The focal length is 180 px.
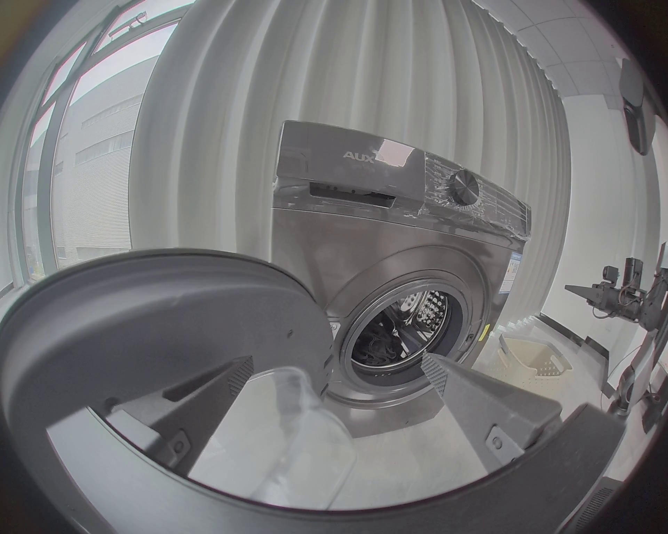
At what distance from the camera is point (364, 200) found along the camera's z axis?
23.7cm

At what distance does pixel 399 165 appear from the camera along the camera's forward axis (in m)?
0.226

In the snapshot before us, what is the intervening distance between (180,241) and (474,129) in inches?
53.33

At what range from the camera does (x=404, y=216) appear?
9.87 inches

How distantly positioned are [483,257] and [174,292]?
44.8 centimetres

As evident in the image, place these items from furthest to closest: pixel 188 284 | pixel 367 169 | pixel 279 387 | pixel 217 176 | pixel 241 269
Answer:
1. pixel 217 176
2. pixel 367 169
3. pixel 279 387
4. pixel 241 269
5. pixel 188 284

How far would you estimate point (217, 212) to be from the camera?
21.55 inches

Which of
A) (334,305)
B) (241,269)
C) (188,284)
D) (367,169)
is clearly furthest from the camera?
(334,305)

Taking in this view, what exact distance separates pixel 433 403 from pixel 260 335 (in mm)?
682

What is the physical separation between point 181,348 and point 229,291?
3.7 centimetres

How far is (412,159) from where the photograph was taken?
0.748 ft

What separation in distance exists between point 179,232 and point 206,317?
661 mm

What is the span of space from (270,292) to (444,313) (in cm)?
49.5

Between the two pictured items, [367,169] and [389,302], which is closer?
[367,169]

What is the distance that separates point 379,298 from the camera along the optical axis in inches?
12.04

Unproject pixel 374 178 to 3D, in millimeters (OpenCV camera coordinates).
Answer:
(55, -118, 223)

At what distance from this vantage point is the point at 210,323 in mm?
77

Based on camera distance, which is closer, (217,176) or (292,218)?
(292,218)

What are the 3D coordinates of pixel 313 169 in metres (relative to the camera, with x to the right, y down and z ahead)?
(-0.025, -0.122, 0.209)

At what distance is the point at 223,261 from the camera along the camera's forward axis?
0.095 metres

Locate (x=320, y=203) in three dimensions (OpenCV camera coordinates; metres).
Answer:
(-0.017, -0.084, 0.232)

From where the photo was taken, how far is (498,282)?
0.336 meters

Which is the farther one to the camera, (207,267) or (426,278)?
(426,278)
